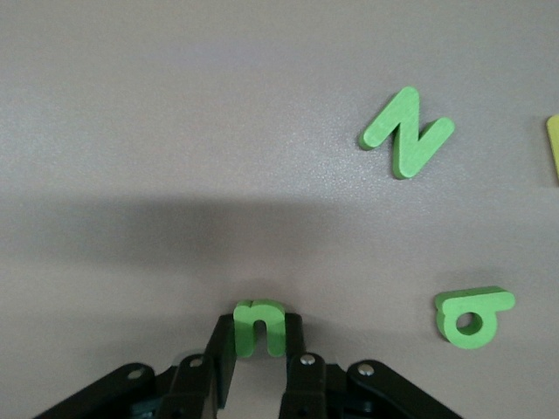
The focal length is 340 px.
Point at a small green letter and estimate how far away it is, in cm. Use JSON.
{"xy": [484, 301], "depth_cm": 14.9}
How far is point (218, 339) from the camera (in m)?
0.137
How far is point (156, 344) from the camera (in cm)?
15.7
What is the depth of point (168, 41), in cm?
15.2
